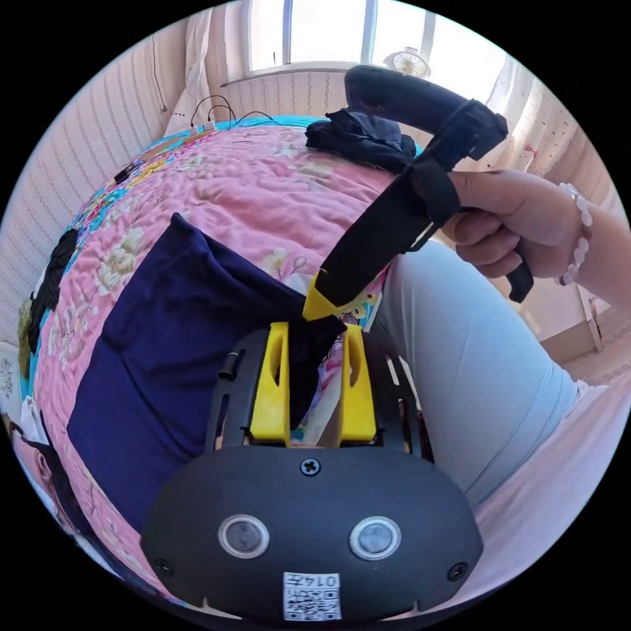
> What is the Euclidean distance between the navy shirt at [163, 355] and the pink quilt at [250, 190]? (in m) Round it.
0.31 m
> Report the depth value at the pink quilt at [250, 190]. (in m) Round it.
0.28 m
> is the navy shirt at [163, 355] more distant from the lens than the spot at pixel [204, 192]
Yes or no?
no
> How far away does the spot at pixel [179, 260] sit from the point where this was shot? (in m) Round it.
0.22 m
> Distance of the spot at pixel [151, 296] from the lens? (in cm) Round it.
20 cm
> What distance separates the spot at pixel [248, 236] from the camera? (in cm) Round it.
24 cm
